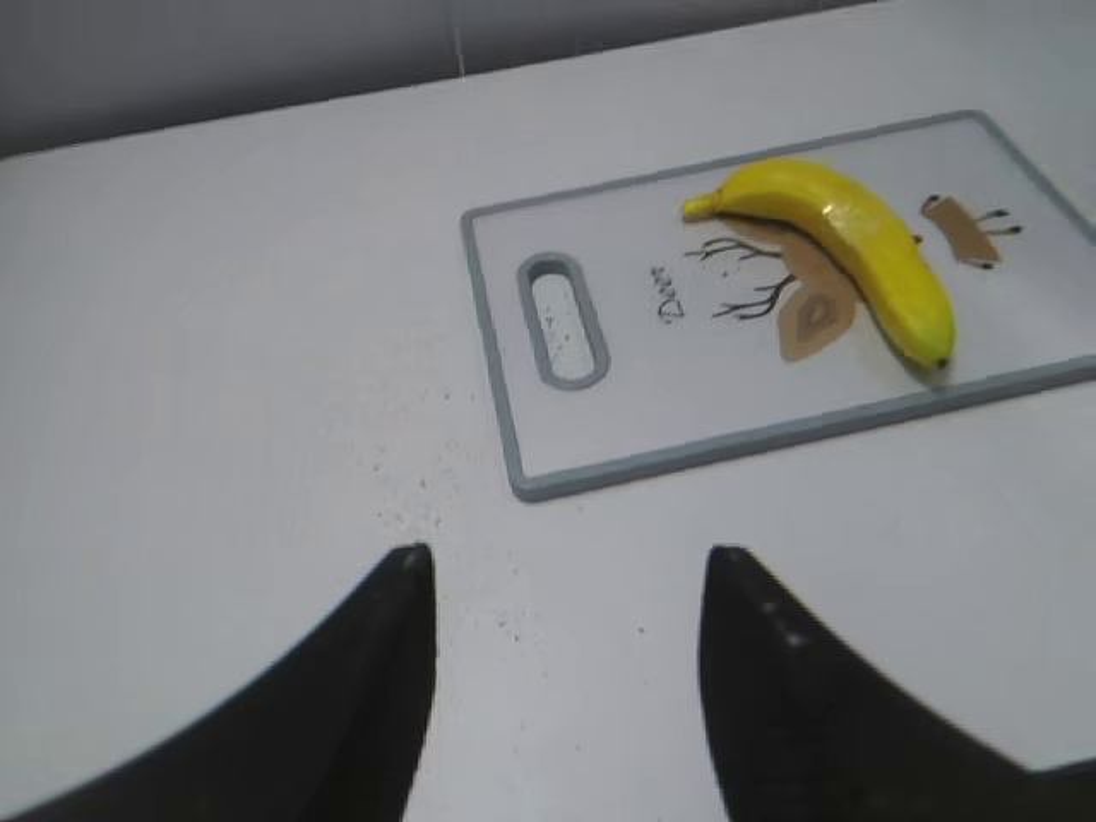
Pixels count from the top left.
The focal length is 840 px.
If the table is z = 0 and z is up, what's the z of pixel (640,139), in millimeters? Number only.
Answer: 0
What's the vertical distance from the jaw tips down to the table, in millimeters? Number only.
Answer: 238
